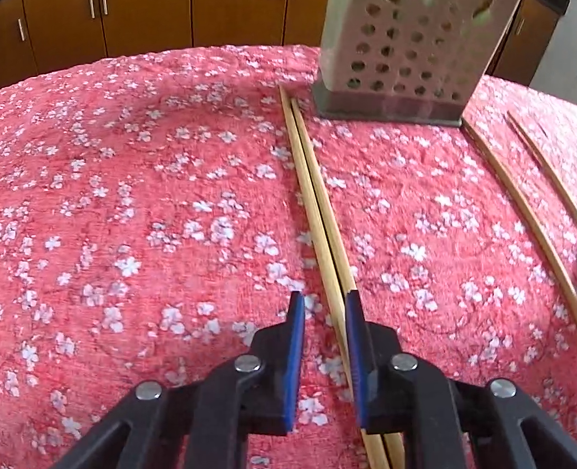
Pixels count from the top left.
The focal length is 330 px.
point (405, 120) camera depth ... 0.240 meters
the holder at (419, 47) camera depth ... 0.187 meters
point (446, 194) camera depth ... 0.195 meters
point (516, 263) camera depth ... 0.165 meters
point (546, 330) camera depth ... 0.137 meters
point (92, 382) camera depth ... 0.114 meters
